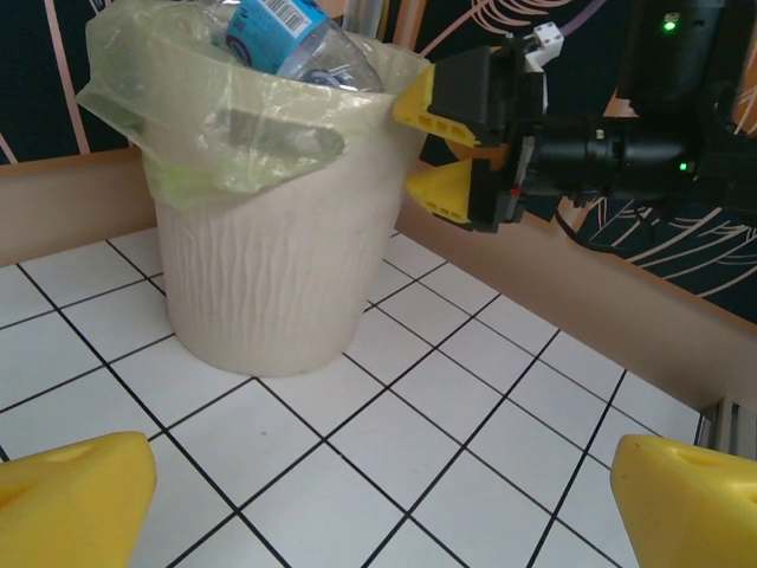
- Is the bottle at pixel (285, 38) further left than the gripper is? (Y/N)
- Y
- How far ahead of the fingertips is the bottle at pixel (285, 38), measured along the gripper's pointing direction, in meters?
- About 0.290 meters
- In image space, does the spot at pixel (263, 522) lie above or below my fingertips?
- Below
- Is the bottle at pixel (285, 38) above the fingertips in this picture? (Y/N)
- Y
